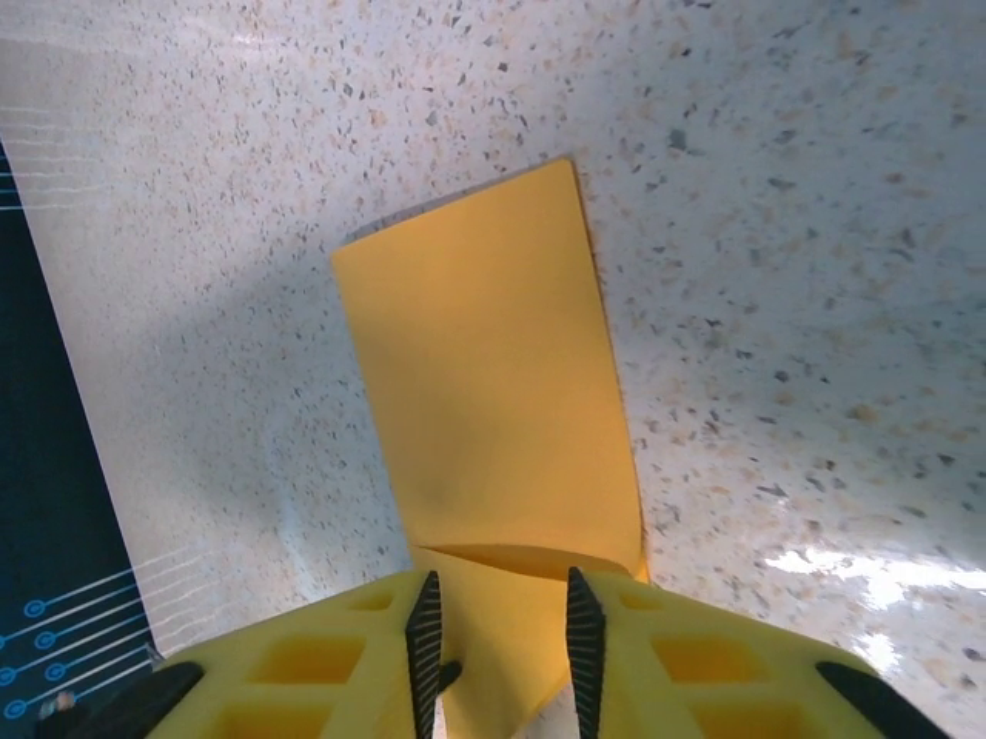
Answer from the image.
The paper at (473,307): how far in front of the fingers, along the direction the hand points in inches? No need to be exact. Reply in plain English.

Moving straight along its axis, the tool tip reaches the level of the paper at (473,307) after 3 inches.

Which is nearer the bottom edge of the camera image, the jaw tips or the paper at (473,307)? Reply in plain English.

The jaw tips are closer to the bottom edge than the paper at (473,307).

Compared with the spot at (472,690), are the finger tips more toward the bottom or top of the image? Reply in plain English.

The finger tips are closer to the top edge than the spot at (472,690).

